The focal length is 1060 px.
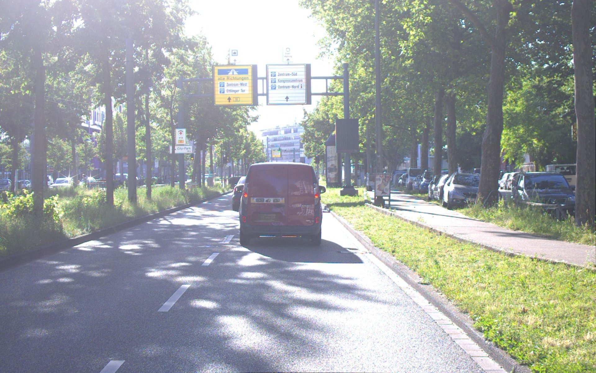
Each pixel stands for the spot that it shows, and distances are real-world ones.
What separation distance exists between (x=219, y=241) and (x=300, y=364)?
15327 millimetres

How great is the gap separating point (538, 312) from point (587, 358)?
2412mm

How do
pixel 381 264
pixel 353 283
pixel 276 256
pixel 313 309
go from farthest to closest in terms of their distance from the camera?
pixel 276 256 → pixel 381 264 → pixel 353 283 → pixel 313 309

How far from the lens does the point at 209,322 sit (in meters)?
11.0

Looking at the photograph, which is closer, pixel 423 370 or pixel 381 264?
pixel 423 370

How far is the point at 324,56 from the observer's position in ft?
232

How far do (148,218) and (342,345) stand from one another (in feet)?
75.6

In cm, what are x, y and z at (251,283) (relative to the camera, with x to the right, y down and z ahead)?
(-62, 139, 1476)

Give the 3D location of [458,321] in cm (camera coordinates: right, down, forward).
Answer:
(167, 142, 1092)

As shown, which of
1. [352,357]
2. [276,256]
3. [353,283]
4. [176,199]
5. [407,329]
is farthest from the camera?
[176,199]

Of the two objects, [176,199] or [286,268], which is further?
[176,199]

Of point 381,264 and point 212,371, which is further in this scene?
point 381,264

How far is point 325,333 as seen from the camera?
1020 centimetres

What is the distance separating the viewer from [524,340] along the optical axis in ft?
28.4

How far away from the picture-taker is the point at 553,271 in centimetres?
1386

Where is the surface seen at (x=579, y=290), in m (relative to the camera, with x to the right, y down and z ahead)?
(3.07, 1.16, 11.55)

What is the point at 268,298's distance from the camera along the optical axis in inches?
510

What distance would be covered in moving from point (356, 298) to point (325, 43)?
61.2 metres

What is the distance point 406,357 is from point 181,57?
153 feet

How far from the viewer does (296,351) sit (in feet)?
29.9

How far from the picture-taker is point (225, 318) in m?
11.2

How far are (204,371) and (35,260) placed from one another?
1044cm

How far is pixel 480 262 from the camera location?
15.4 meters
